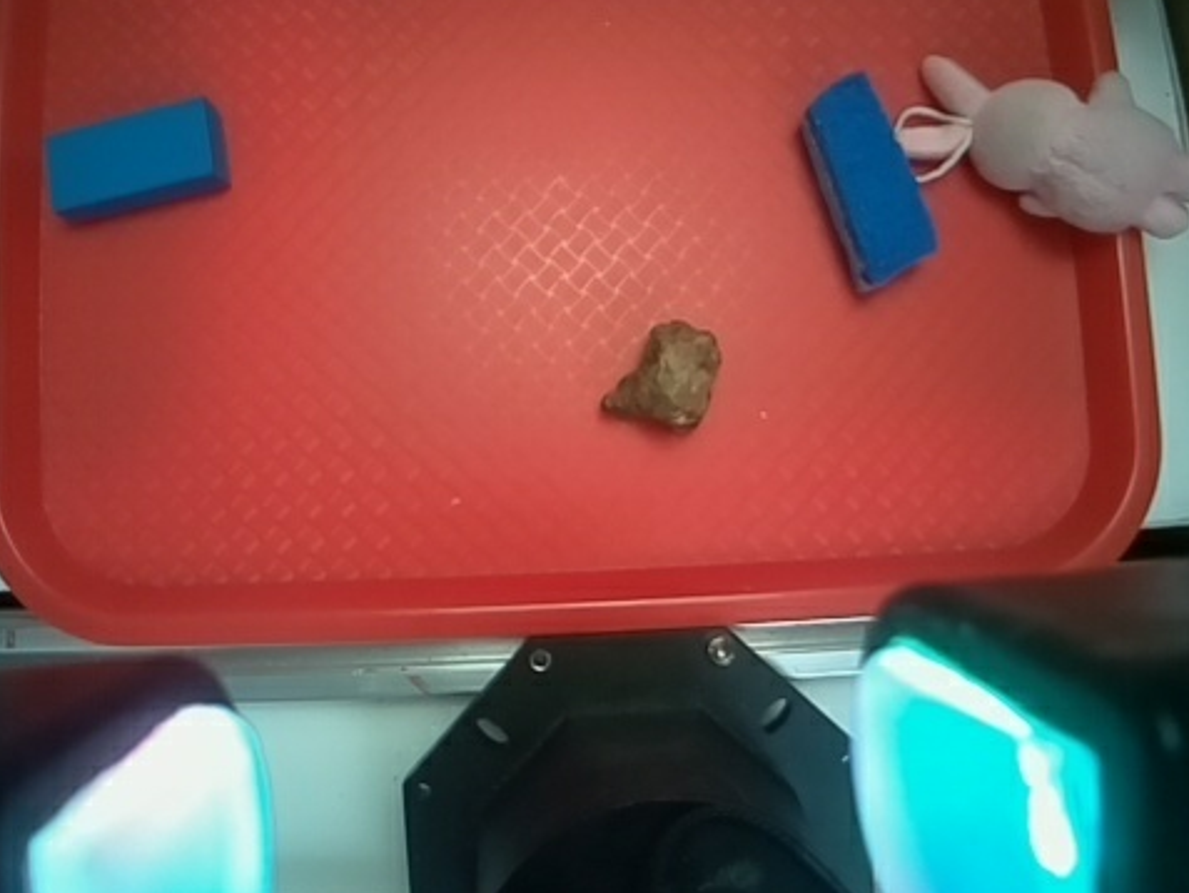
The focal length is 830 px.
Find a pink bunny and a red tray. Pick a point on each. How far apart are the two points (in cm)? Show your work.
Pink bunny: at (1095, 163), depth ≈ 27.9 cm
Red tray: at (514, 56), depth ≈ 30.8 cm
Difference across the image ≈ 21.1 cm
Depth difference = 30.8 − 27.9 = 2.9 cm
Straight-line distance = √(difference across the image² + depth difference²) = √(21.1² + 2.9²) = 21.3 cm
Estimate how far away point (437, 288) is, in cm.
30.2
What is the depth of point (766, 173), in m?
0.305
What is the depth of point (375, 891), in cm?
29.2
